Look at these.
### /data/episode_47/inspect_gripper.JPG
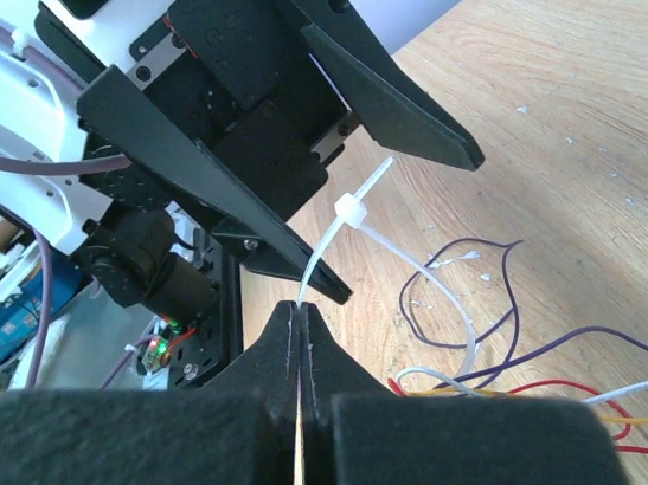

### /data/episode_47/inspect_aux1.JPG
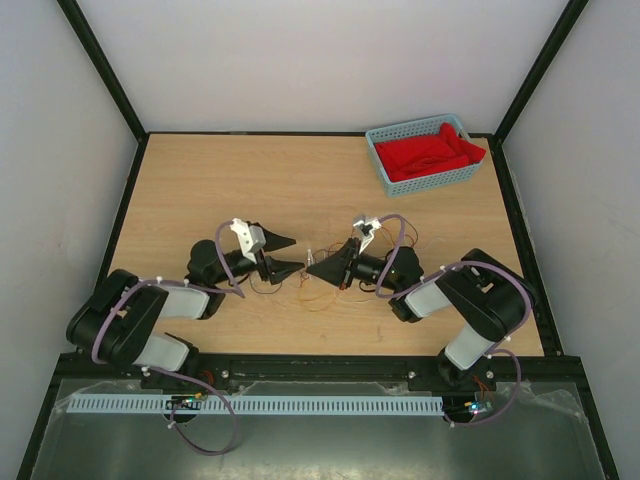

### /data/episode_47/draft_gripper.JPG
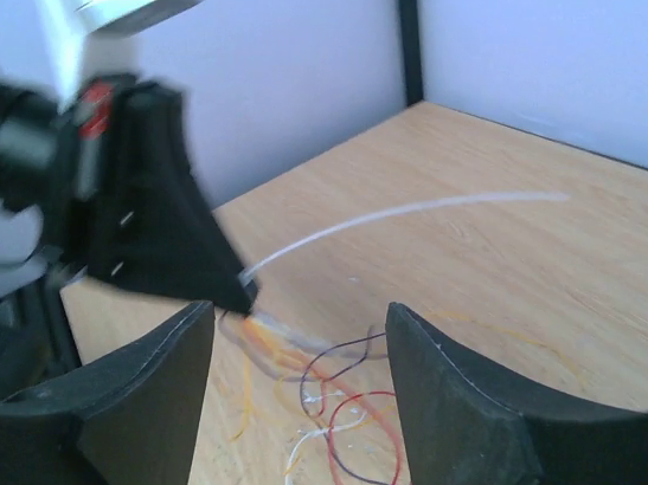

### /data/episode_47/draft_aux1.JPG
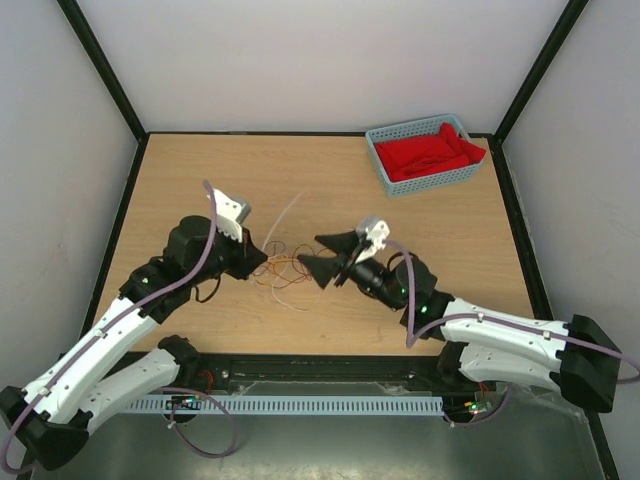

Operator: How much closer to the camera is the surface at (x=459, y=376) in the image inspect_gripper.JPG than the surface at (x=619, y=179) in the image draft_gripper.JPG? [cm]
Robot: 32.5
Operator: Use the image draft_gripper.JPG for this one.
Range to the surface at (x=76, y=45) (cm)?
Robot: 19.1
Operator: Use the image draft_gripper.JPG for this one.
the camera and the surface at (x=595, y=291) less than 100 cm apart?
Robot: yes
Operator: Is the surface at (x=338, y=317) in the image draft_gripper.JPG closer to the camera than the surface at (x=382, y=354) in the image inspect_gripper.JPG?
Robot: no
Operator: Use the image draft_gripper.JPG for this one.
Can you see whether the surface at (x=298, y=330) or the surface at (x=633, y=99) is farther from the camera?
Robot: surface at (x=633, y=99)
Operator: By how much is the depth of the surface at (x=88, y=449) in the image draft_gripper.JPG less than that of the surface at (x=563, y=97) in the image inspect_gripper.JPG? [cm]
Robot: 31.3
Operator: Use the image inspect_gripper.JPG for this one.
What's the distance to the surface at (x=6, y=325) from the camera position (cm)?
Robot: 78.2
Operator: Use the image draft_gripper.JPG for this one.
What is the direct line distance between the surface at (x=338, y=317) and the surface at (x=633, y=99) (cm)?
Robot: 47.8
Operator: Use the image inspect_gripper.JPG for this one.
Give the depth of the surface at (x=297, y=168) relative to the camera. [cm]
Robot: 21.7
